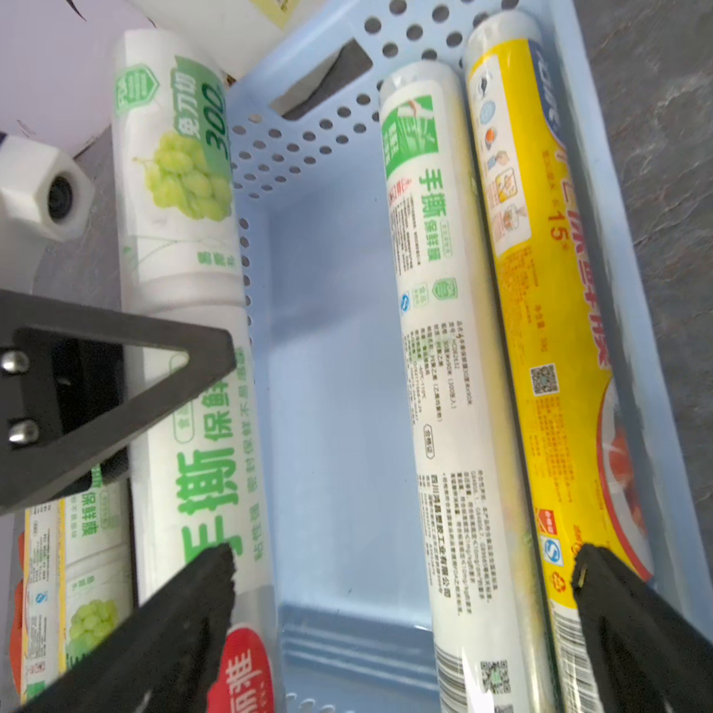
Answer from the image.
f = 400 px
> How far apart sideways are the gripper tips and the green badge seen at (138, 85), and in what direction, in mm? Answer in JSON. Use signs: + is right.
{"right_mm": -110}
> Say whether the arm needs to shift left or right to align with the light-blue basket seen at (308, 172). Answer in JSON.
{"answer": "left"}
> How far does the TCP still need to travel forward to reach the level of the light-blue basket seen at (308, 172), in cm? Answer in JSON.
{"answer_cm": 24.3}
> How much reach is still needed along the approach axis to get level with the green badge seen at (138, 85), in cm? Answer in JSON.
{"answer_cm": 13.1}
